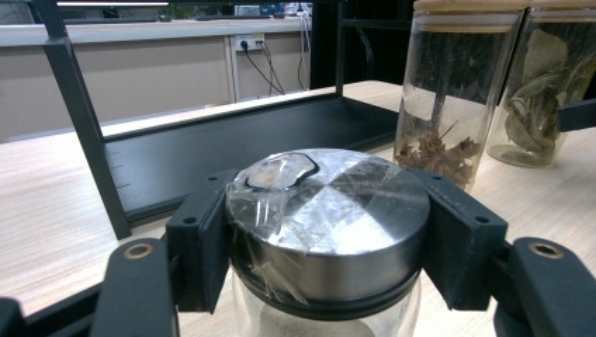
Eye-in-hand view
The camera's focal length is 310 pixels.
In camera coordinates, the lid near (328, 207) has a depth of 6.5 cm.
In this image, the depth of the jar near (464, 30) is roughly 18.2 cm.
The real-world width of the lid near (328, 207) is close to 3.9 cm.
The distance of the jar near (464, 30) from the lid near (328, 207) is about 17.6 cm.
